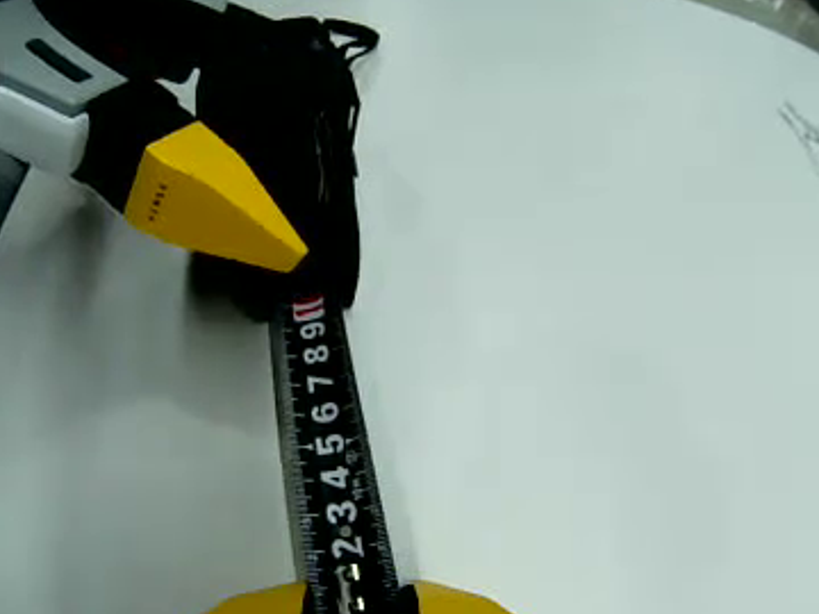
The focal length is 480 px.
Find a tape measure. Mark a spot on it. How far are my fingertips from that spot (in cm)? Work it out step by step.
Where the fingertips would meet: pixel (376, 563), depth ≈ 12.5 cm
Tape measure: pixel (337, 517), depth ≈ 11.1 cm
Ahead = object depth - fingertip depth = 11.1 - 12.5 = -1.4 cm
Right of the fingertips ≈ -1.0 cm
Down from the fingertips ≈ -2.0 cm
Total distance = √(ahead² + right² + down²) = √((-1.4)² + (-1.0)² + (-2.0)²) = 2.6 cm
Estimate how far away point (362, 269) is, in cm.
17.7
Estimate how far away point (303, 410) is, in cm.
12.6
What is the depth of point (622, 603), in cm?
11.3
